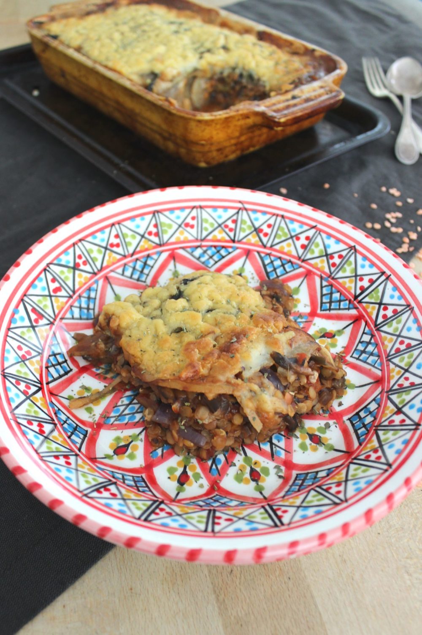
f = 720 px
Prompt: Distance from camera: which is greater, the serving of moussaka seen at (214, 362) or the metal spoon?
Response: metal spoon

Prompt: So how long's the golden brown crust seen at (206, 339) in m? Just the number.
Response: 0.133

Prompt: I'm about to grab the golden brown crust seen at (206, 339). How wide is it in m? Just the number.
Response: 0.073

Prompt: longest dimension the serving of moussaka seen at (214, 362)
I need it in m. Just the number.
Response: 0.165

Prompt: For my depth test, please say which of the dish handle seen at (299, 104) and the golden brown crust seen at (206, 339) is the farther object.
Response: dish handle

